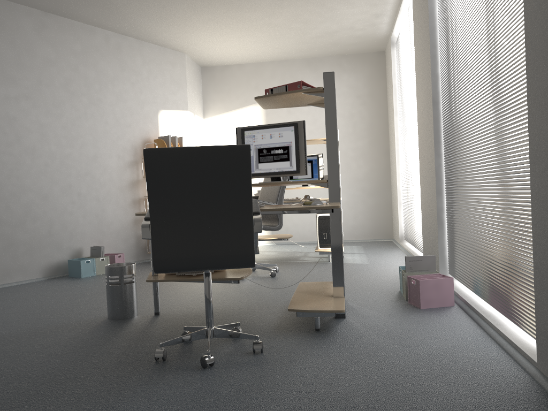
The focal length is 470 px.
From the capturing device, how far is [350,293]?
3754mm

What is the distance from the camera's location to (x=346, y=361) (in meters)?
2.25

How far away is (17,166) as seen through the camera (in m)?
5.03

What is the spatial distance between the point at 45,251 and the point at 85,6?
2.74 metres

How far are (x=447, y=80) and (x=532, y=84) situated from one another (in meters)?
1.86

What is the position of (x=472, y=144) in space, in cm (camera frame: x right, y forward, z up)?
(128, 307, 39)

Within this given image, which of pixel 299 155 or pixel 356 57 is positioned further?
pixel 356 57

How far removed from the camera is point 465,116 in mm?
3240

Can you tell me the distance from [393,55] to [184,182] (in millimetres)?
5329

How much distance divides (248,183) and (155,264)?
0.58 metres

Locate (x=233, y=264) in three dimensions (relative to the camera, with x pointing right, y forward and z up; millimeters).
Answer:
(-198, 2290, -283)

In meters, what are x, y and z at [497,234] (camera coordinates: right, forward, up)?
(1.24, 2.63, -0.16)

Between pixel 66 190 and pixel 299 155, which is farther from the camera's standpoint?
pixel 66 190

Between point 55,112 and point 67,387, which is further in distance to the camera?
point 55,112

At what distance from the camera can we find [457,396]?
5.95 feet

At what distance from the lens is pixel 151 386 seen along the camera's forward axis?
2062mm

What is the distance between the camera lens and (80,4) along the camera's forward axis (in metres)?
5.17

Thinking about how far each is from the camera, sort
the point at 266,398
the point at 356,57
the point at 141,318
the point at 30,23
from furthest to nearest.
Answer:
the point at 356,57 → the point at 30,23 → the point at 141,318 → the point at 266,398

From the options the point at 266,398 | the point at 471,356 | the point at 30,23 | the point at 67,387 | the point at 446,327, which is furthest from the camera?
the point at 30,23

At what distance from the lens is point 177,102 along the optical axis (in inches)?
274

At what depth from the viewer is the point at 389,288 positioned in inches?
153

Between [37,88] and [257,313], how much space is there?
3769 millimetres

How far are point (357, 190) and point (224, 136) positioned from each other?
2358mm
